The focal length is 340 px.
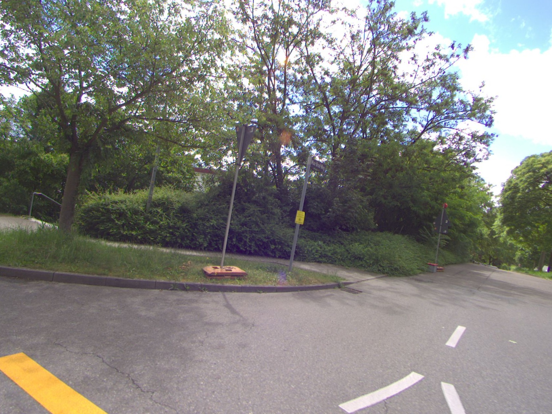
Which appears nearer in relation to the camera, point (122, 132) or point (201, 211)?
point (122, 132)

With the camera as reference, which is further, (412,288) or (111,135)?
(412,288)

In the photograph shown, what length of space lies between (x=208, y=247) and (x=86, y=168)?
5068 millimetres

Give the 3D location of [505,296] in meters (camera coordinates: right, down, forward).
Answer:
(7.34, 2.77, 10.96)

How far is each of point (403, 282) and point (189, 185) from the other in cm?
1355

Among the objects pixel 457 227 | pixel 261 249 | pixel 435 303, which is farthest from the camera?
pixel 457 227

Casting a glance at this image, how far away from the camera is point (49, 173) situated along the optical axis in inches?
537

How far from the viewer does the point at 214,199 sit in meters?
12.3

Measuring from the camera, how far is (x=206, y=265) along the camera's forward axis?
7681 millimetres

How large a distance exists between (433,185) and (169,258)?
16192 millimetres

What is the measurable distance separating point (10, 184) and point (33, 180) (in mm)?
760

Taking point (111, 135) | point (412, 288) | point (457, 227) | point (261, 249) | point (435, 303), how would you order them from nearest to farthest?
1. point (111, 135)
2. point (435, 303)
3. point (412, 288)
4. point (261, 249)
5. point (457, 227)

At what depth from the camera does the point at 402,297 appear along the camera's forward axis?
8.11m

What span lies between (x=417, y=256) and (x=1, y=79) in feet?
47.4

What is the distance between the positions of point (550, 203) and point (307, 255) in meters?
33.5

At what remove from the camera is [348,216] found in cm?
1262

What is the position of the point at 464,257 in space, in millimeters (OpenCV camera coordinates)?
(15641, 3998, 28376)

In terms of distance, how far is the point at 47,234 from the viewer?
657 cm

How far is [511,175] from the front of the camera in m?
32.3

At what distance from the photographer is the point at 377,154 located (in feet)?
47.9

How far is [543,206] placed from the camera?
36587mm

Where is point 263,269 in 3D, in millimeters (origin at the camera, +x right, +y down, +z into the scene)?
(-303, 1452, 8170)

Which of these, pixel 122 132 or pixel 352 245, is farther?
pixel 352 245
